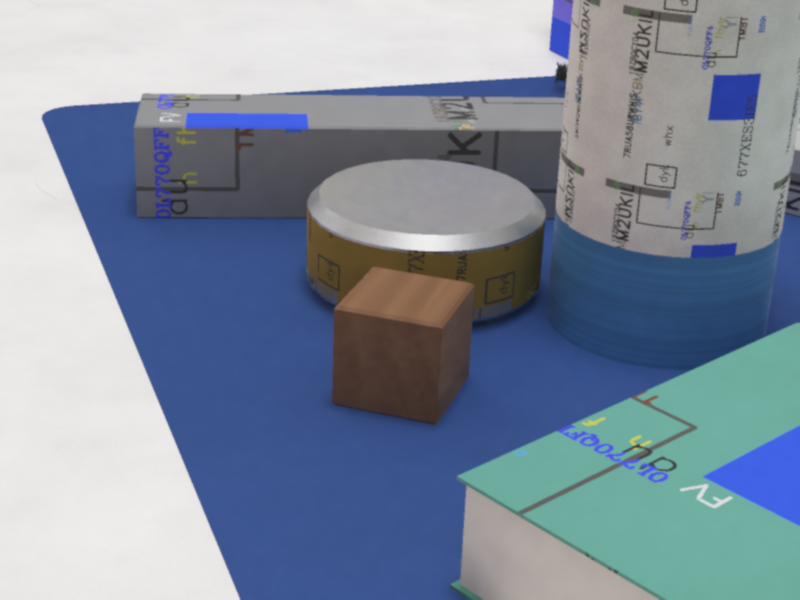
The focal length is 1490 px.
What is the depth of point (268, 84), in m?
0.77
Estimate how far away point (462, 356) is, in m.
0.46
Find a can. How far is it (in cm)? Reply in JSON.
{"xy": [428, 231], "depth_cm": 49.7}
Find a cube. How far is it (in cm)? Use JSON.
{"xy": [402, 344], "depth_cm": 44.0}
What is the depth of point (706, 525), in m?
0.34
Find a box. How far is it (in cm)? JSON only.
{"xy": [322, 140], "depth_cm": 58.6}
